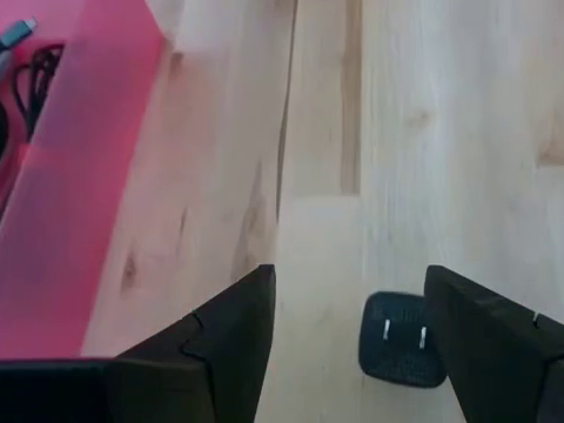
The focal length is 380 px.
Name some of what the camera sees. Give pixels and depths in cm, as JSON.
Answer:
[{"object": "table", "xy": [502, 140], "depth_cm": 20.2}]

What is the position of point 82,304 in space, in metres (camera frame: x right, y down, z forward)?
(-0.105, 0.050, 0.211)

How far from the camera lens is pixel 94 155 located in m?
0.218

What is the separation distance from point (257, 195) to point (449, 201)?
0.109 metres

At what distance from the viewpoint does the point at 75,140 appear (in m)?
0.204

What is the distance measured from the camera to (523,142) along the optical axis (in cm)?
19.9

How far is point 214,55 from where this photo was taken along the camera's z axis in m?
0.283

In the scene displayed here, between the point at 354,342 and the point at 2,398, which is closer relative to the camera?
the point at 2,398

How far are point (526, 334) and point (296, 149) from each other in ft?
0.608

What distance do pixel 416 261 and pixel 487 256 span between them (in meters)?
0.035

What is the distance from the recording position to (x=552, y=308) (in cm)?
16.5

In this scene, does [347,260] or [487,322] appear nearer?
[487,322]

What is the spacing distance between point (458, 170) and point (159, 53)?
0.740 ft

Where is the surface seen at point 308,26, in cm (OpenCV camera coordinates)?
(1.9, -13.2, 27.1)

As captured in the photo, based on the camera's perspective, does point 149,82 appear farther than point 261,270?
Yes

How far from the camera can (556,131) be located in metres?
0.197

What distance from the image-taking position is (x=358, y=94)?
239 millimetres

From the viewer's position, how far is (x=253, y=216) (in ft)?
0.733
